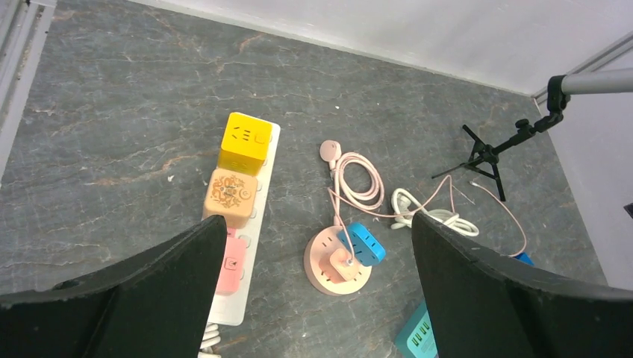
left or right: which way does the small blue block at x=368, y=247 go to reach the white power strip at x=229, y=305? Left.
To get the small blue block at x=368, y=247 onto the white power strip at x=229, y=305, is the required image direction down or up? Down.
